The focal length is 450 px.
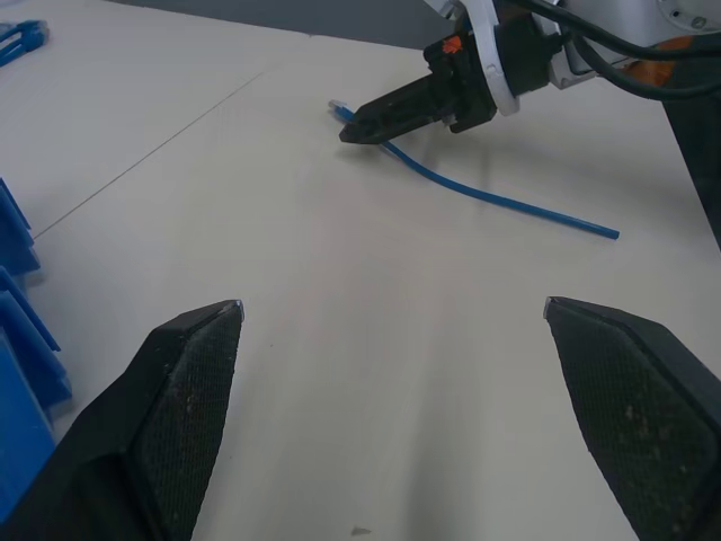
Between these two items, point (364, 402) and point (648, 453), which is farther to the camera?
point (364, 402)

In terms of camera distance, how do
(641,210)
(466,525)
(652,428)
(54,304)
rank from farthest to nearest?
1. (641,210)
2. (54,304)
3. (466,525)
4. (652,428)

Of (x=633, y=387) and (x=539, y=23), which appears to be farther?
(x=539, y=23)

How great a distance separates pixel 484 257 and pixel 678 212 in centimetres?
15.2

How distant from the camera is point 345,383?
19.8 centimetres

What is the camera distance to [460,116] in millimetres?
290

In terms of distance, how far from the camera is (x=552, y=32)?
24.5cm

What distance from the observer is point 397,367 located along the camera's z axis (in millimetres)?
205

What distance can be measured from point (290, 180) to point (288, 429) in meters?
0.18

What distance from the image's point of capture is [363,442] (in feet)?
0.59

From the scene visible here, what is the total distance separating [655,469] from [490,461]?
4.71 inches

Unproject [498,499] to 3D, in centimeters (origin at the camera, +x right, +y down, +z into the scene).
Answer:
(5.2, 8.6, 16.6)

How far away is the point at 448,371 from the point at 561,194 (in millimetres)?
175

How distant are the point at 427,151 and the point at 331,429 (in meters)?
0.23

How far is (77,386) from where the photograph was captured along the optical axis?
18.8 cm

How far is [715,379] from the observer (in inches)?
2.54

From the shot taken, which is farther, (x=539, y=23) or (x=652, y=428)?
(x=539, y=23)

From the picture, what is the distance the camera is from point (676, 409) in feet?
0.20

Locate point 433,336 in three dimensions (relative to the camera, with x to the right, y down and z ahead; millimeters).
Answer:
(36, 32, 219)

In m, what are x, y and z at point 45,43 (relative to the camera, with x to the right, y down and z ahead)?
(-0.341, -0.249, 0.475)

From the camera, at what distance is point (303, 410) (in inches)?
7.37

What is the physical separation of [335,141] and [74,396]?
24.6cm

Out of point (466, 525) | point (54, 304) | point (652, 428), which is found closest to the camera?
point (652, 428)
